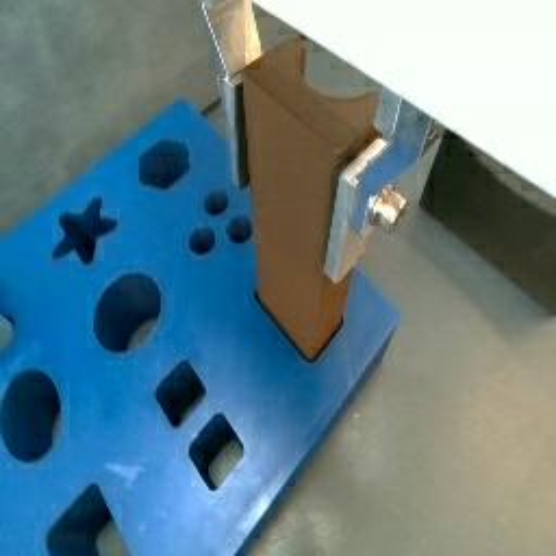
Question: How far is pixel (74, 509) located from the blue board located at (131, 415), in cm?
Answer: 4.3 cm

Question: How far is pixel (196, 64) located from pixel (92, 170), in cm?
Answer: 14.4 cm

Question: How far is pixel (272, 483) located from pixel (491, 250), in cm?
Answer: 21.9 cm

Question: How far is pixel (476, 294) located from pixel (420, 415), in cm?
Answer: 9.1 cm

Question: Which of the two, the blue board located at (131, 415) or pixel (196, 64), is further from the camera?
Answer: pixel (196, 64)

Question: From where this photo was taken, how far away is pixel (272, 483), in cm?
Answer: 16.9 cm

